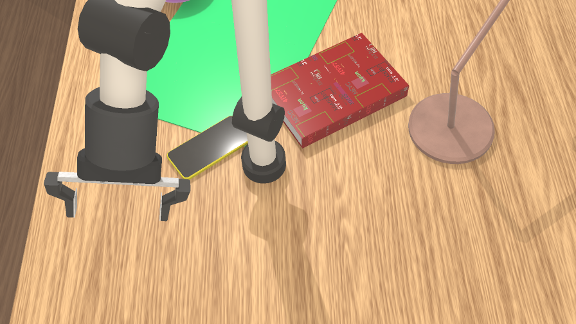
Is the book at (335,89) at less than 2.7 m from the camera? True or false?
true
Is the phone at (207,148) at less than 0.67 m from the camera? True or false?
false
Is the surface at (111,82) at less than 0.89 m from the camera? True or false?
true
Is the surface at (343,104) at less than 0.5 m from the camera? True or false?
false
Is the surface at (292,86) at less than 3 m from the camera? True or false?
true
